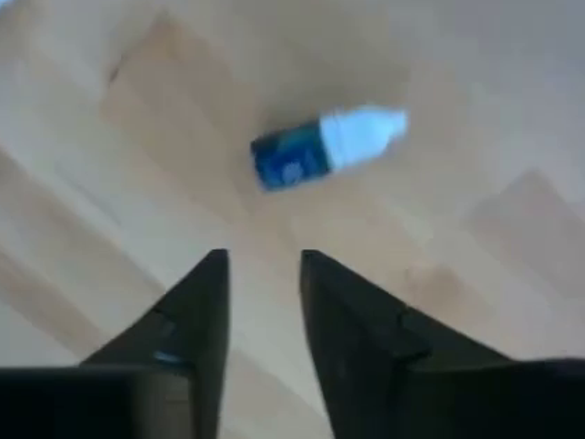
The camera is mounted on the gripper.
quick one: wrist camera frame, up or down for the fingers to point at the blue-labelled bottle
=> Up
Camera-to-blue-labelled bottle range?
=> About 14 cm
